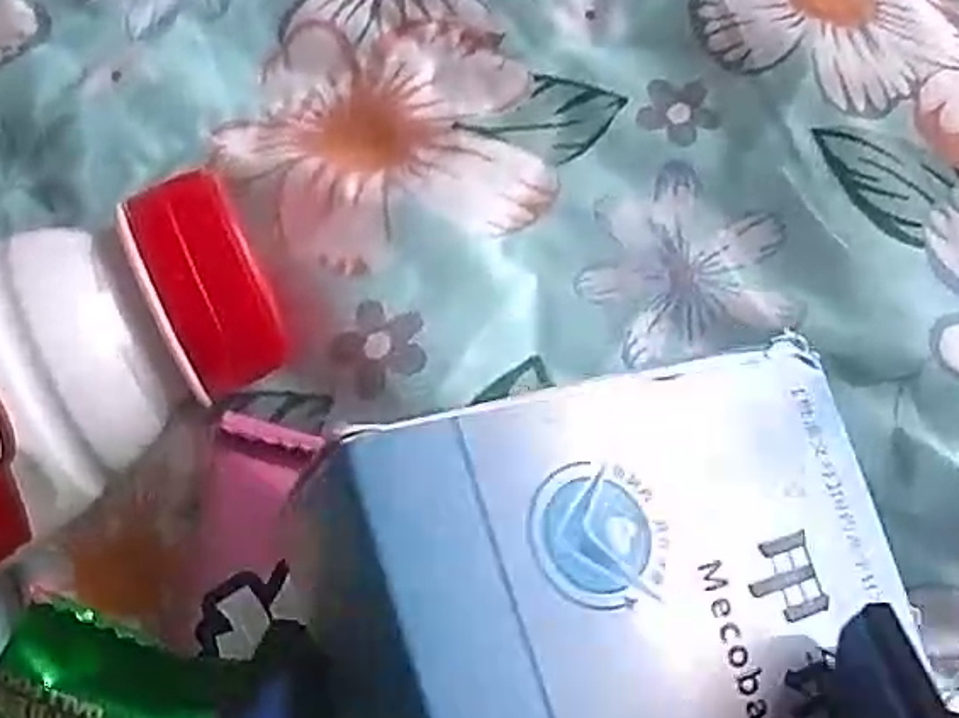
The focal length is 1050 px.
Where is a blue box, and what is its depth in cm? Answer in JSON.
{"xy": [588, 605], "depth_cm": 11.0}
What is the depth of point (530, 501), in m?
0.111
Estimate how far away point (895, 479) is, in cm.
21.0
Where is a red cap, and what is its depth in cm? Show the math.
Location: (221, 313)
Endpoints: (159, 305), (255, 260)
Size in the image = √((255 - 159)² + (305 - 260)²) = 106 px
Physical size ≈ 1.9 cm
Depth = focal length · physical size / size in the image = 1050 · 1.9 / 106 = 18.8 cm
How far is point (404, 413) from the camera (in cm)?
19.9
